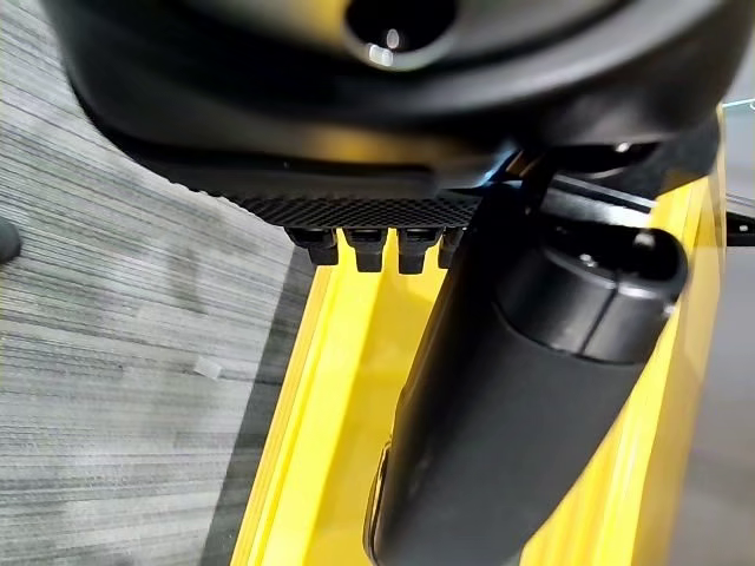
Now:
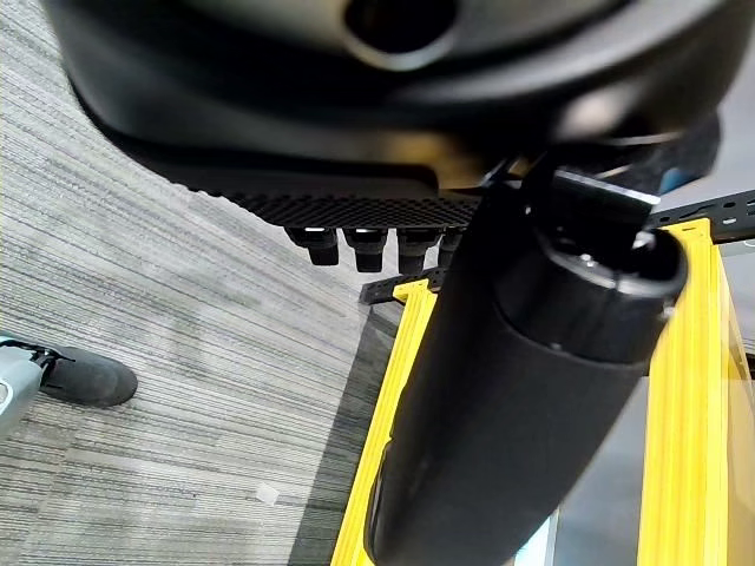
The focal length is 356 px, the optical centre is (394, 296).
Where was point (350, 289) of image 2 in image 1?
hidden
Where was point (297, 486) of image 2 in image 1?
[245, 361]
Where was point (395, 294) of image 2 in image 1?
hidden
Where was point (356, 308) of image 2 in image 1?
hidden
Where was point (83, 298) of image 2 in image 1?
out of view
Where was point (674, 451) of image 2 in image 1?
hidden
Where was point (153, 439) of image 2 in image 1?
[56, 306]
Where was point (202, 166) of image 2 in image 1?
on the gripper
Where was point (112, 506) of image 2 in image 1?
[19, 376]
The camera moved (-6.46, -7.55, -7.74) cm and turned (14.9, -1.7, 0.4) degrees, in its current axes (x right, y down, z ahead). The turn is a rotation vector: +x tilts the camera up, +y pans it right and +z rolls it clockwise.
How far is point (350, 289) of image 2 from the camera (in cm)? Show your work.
Same point in image 1: hidden, so can't triangulate
Depth by eye ≈ 76.5 cm
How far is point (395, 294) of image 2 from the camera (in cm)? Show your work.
Same point in image 1: hidden, so can't triangulate
Depth by eye ≈ 69.5 cm
